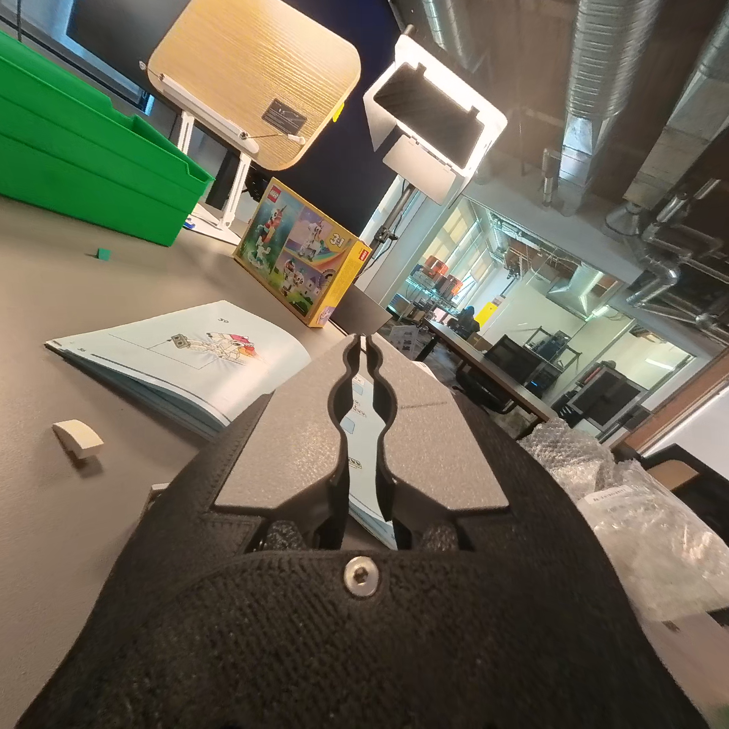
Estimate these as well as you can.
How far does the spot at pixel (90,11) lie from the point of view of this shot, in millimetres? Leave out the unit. 928
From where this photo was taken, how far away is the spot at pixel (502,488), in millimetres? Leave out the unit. 68
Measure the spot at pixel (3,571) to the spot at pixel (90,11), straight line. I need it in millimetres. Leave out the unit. 1581
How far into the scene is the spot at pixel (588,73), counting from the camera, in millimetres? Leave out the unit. 2191
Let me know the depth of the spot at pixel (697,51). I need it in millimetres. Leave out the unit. 2206
